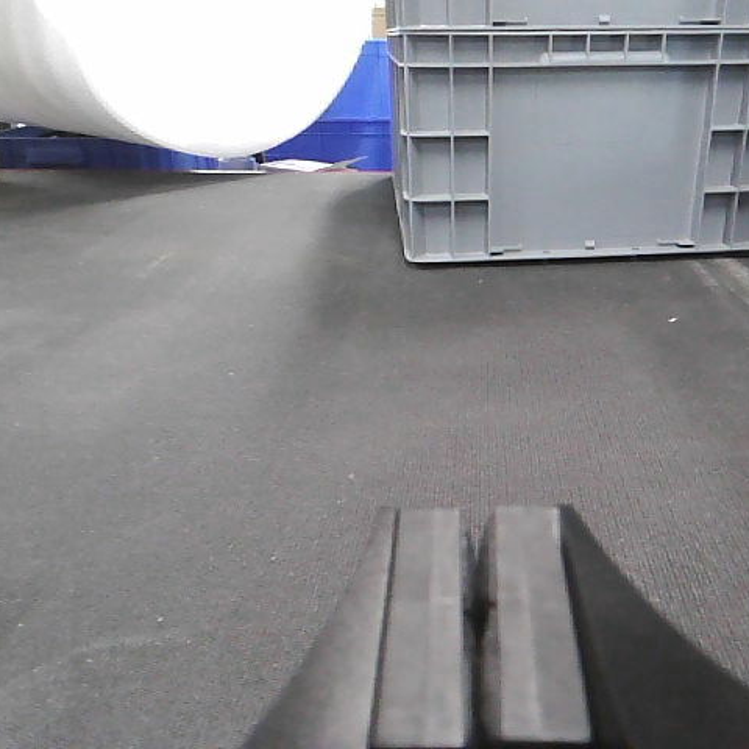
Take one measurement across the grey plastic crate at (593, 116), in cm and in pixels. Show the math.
Actual size ≈ 21.9 cm
Opposite edges: (592, 31), (597, 256)
Size in the image = √((597 - 592)² + (256 - 31)²) = 225 px
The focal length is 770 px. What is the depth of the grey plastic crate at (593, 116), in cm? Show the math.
Distance from the camera = focal length · actual size / size in the image = 770 · 21.9 / 225 = 74.9 cm
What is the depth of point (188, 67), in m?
1.124
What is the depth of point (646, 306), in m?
0.690
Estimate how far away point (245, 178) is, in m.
1.264
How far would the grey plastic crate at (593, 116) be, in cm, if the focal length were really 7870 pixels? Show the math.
Distance from the camera = focal length · actual size / size in the image = 7870 · 21.9 / 225 = 766.0 cm
